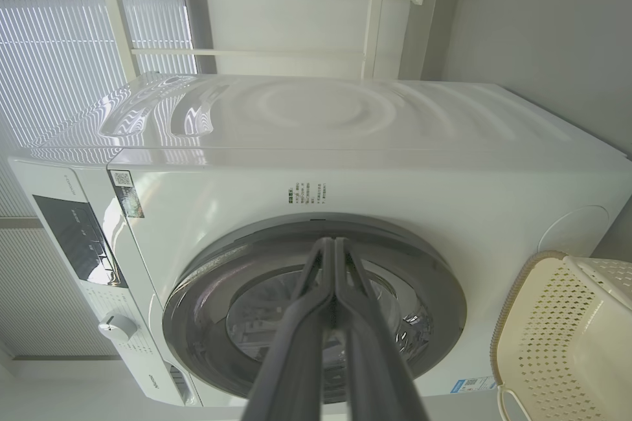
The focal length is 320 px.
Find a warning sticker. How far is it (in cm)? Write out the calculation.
Position in the image: (120, 175)
Endpoints: (118, 170), (134, 217)
Span in the image = √((134 - 118)² + (217 - 170)²) = 50 px
Actual span ≈ 6.0 cm
Distance = focal length × actual span / span in the image = 320 × 6.0 / 50 = 38.4 cm
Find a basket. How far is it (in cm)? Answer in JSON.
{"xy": [612, 352], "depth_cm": 45.7}
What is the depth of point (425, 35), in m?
0.963
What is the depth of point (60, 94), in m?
1.139
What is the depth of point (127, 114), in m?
0.468
